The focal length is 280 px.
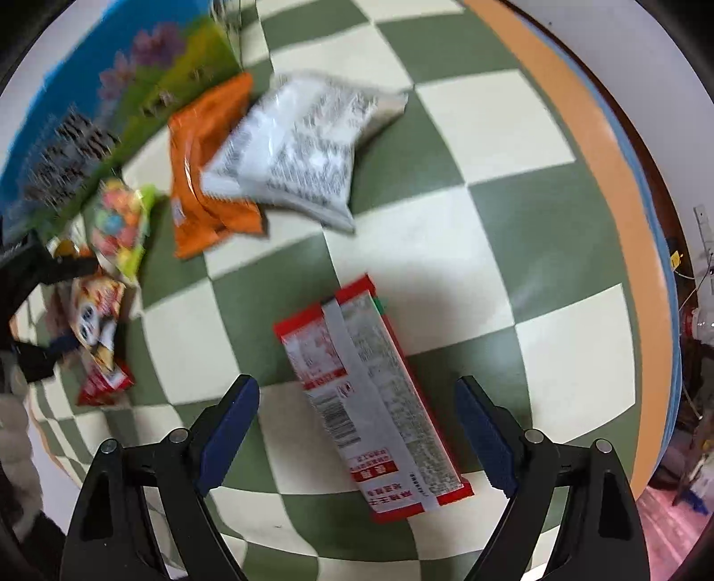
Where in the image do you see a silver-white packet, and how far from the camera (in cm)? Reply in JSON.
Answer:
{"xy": [304, 148], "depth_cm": 12.4}

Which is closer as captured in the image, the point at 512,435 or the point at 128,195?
the point at 512,435

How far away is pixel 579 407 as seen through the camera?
110 mm

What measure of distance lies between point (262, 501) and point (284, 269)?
0.566ft

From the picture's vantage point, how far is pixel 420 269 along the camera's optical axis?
0.429 ft

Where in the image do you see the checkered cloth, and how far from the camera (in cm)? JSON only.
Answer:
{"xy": [491, 134], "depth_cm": 12.0}

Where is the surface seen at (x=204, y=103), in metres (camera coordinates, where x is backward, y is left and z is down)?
(-0.132, 0.105, -0.140)

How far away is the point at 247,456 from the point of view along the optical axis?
163 millimetres

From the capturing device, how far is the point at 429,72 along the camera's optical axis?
0.125 meters

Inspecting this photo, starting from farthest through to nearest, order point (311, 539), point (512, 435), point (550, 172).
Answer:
1. point (311, 539)
2. point (550, 172)
3. point (512, 435)

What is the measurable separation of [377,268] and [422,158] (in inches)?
2.54

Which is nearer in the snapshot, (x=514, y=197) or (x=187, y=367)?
(x=514, y=197)

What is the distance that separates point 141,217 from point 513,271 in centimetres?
25.0

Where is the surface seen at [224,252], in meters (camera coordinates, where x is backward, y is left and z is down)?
(-0.155, 0.080, -0.032)

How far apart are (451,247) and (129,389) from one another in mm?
296

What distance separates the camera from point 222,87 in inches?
5.14

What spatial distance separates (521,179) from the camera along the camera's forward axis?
118 millimetres

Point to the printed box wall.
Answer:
(112, 98)

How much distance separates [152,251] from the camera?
0.169 m

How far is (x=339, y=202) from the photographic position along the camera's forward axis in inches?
4.96

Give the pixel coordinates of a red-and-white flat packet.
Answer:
(371, 402)
